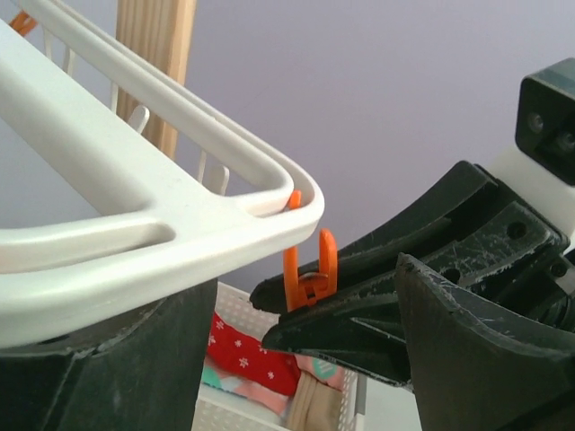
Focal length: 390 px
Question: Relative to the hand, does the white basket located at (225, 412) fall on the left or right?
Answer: Left, as far as I can tell.

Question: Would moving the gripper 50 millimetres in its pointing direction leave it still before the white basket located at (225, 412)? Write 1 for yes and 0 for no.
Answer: 0

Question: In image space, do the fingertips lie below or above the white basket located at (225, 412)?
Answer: In the image, the fingertips are above the white basket located at (225, 412).

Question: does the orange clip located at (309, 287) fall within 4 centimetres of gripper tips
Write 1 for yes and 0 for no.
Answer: 1

